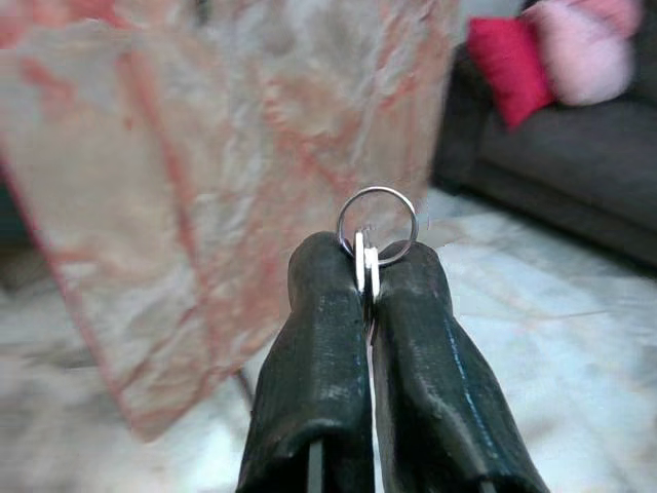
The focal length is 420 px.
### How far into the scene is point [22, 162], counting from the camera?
Looks like 343 millimeters.

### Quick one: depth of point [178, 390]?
Somewhere near 605 millimeters.

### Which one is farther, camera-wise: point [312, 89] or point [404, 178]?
Point [404, 178] lies farther out.

